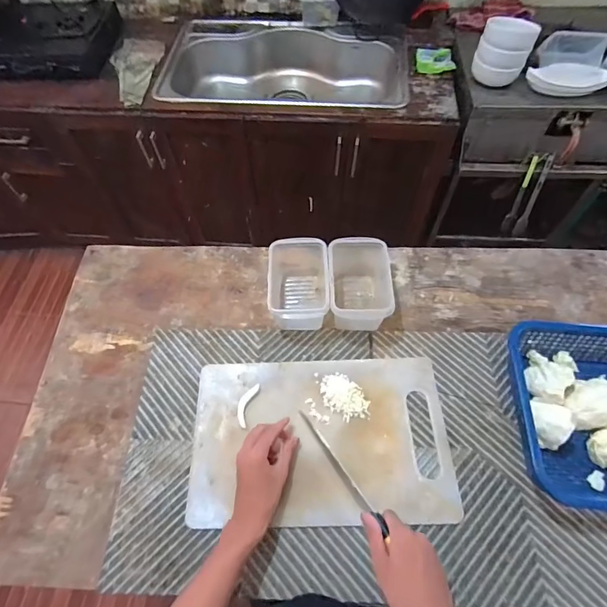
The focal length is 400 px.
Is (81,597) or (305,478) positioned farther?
(81,597)

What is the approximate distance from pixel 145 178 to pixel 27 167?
495 millimetres

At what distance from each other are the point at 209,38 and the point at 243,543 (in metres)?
1.661

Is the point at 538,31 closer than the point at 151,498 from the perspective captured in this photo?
No

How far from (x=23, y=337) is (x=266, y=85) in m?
1.552

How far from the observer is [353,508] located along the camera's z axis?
58.6 cm

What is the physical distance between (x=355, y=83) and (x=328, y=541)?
1499 millimetres

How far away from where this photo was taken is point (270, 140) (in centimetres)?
136.4

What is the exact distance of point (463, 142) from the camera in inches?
51.64

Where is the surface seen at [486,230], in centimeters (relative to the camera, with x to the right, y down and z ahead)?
(70.8, -28.5, 156.3)

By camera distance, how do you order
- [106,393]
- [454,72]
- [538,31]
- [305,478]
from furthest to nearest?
[454,72] > [538,31] > [106,393] > [305,478]

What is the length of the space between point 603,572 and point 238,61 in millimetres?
1788

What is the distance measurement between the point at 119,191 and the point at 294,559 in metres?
1.504

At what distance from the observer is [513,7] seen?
1380 millimetres

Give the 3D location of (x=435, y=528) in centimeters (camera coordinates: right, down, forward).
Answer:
(18.6, 32.1, 58.1)

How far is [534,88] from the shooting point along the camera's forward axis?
117.1 centimetres

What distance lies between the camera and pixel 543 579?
0.542 meters

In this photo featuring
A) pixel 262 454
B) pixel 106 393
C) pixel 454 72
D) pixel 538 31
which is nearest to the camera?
pixel 262 454

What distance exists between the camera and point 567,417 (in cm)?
57.1

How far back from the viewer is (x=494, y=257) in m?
0.811

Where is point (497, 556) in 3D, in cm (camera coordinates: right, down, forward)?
(26.2, 34.3, 55.7)

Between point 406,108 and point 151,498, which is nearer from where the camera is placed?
point 151,498

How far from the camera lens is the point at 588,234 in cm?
152.5
